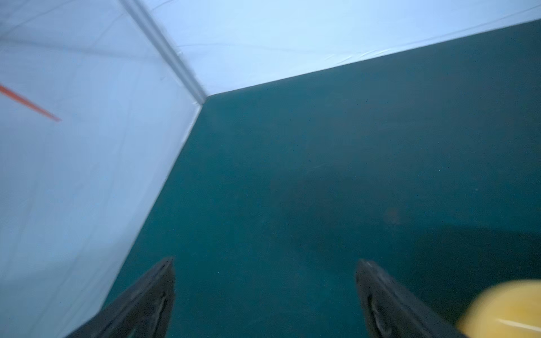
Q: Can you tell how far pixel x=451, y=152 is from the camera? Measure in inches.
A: 9 inches
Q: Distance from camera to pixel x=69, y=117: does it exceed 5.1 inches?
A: Yes
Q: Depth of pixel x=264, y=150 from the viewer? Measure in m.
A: 0.35 meters
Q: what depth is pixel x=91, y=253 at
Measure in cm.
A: 31 centimeters
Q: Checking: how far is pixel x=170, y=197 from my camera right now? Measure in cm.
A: 38 centimeters
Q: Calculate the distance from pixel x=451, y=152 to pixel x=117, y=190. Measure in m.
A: 0.52 meters
